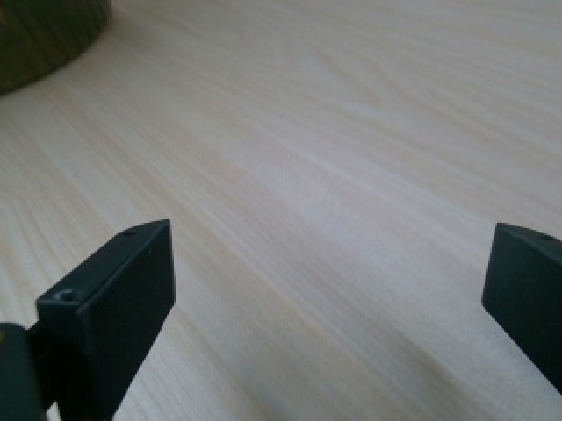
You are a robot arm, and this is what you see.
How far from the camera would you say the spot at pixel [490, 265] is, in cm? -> 9
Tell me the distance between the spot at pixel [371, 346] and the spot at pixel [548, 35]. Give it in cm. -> 20
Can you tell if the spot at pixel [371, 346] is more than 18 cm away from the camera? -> No.
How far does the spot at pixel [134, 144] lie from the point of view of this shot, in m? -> 0.19
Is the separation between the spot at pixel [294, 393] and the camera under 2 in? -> No.
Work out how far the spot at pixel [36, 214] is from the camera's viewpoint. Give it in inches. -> 7
